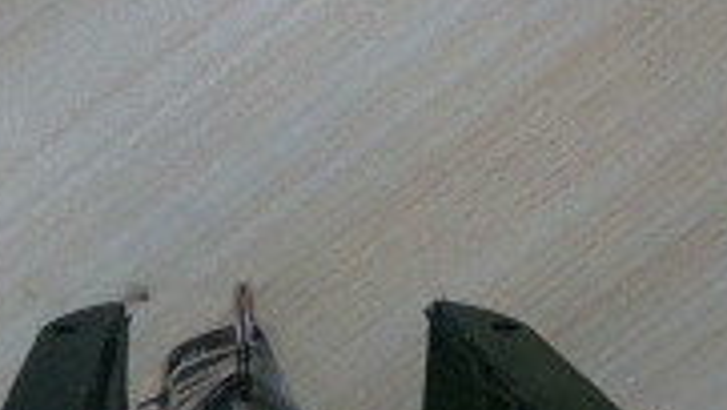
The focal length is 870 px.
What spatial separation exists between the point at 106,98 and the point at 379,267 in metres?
0.056

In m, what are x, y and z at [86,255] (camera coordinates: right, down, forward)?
(-0.048, 0.008, 0.146)

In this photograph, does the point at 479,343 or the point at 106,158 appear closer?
the point at 479,343

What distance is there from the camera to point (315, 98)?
15.6 centimetres

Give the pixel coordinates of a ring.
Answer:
[243, 343]

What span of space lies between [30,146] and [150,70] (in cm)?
2.5

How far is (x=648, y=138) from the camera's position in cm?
16.5

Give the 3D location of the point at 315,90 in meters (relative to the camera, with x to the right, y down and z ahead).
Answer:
(-0.009, -0.020, 0.156)

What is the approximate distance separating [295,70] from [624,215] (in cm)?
6.3

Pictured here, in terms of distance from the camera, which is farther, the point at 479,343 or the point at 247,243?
the point at 247,243

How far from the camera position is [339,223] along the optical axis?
0.154 metres

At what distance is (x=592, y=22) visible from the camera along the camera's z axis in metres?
0.166

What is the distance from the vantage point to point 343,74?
0.515 feet

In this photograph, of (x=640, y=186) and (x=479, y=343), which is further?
(x=640, y=186)

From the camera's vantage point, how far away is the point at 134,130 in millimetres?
149

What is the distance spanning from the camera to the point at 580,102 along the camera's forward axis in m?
0.164

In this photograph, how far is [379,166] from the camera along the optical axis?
0.512 ft

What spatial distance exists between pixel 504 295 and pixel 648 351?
2.7 centimetres
